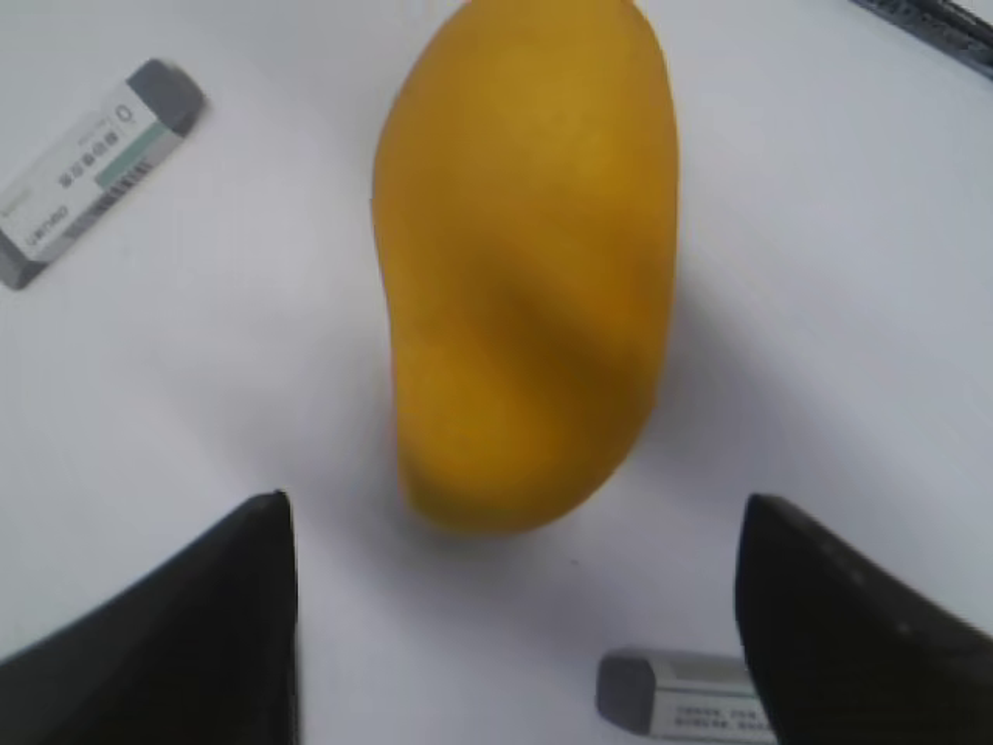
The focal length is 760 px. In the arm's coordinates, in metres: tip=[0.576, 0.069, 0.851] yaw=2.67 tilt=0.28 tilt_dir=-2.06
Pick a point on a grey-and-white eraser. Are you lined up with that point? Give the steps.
Grey-and-white eraser: at (146, 117)
Spot straight below the gripper: (508, 491)
Gap right in the picture ≈ -0.082 m
Gap up in the picture ≈ 0.078 m
Picture right, in the arm's axes = (cos(yaw), sin(yaw)) = (cos(2.67), sin(2.67)) = (-0.891, 0.454)
Picture up, in the arm's axes = (-sin(yaw), cos(yaw)) = (-0.454, -0.891)
Move = gap right × picture right + gap up × picture up = -0.082 × (-0.891, 0.454) + 0.078 × (-0.454, -0.891) = (0.038, -0.107) m
Target = tip + move = (0.576, 0.069) + (0.038, -0.107) = (0.614, -0.038) m
Distance to move = √(0.038² + (-0.107)²) = 0.114 m
Lined up (within 0.02 m)? 0.114 ≥ 0.02, so no
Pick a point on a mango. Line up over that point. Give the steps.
Mango: at (525, 179)
Spot straight below the gripper: (508, 491)
Gap right in the picture ≈ 0.002 m
Gap up in the picture ≈ 0.059 m
Picture right, in the arm's axes = (cos(yaw), sin(yaw)) = (cos(2.67), sin(2.67)) = (-0.891, 0.454)
Picture up, in the arm's axes = (-sin(yaw), cos(yaw)) = (-0.454, -0.891)
Move = gap right × picture right + gap up × picture up = 0.002 × (-0.891, 0.454) + 0.059 × (-0.454, -0.891) = (-0.029, -0.052) m
Target = tip + move = (0.576, 0.069) + (-0.029, -0.052) = (0.547, 0.017) m
Distance to move = √((-0.029)² + (-0.052)²) = 0.060 m
Lined up before the move (within 0.02 m)? 0.060 ≥ 0.02, so no
